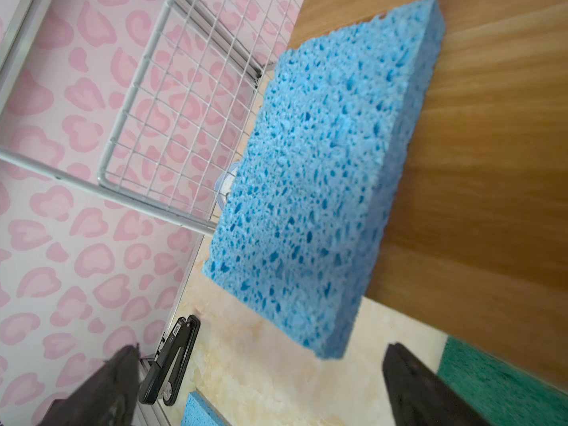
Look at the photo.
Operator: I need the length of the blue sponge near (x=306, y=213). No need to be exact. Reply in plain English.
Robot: The longest visible dimension of the blue sponge near (x=306, y=213) is 12 cm.
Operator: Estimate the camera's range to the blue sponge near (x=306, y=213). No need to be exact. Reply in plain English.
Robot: From the viewpoint of this photo, the blue sponge near (x=306, y=213) is 10 cm away.
